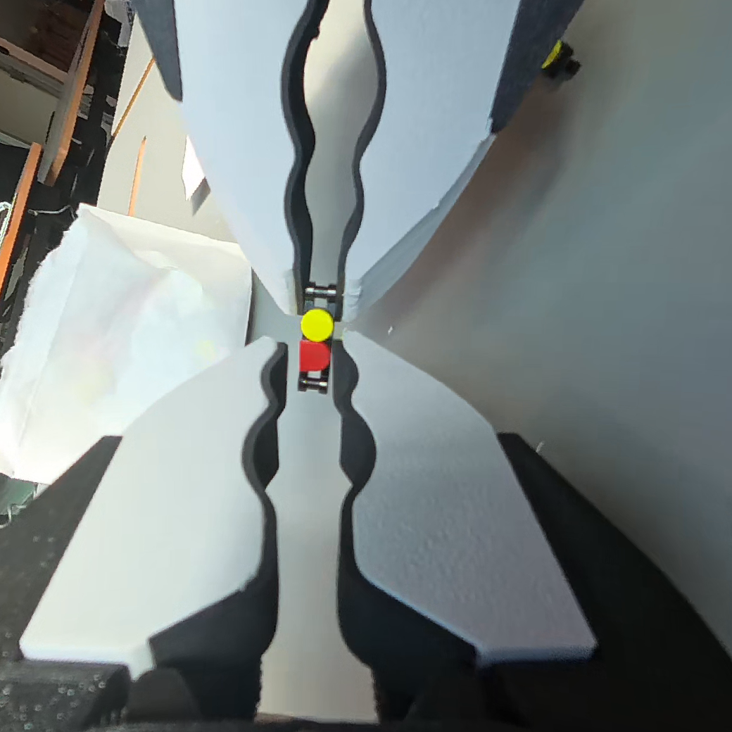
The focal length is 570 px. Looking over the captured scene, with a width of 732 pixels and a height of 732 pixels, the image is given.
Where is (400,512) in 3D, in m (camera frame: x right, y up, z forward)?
(0.004, -0.021, 0.081)

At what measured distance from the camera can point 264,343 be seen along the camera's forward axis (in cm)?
11.9

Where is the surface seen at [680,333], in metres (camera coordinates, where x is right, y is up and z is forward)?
(0.058, 0.006, 0.114)

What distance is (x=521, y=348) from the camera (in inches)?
5.53

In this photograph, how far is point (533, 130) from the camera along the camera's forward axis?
6.27 inches

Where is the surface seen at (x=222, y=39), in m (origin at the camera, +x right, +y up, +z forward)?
(-0.028, 0.062, 0.107)

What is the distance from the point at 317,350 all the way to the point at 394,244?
3.3cm

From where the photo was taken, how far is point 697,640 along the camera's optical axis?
67mm

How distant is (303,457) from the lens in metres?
0.195

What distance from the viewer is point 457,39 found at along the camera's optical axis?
0.348ft

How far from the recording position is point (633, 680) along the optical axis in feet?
0.205

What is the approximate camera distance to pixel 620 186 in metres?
0.134

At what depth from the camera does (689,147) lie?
0.124 metres
